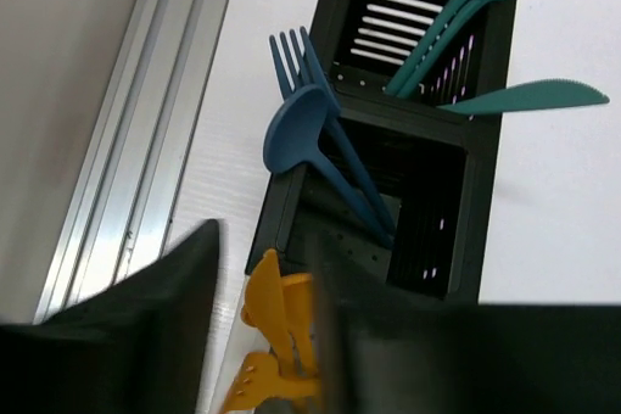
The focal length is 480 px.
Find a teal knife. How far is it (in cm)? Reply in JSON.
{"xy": [526, 98], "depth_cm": 21.5}
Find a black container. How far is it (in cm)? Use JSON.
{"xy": [477, 189], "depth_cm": 23.0}
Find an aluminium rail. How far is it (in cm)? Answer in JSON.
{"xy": [155, 128], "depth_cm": 38.3}
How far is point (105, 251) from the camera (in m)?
0.353
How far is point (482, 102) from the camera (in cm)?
23.2
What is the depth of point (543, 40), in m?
0.409
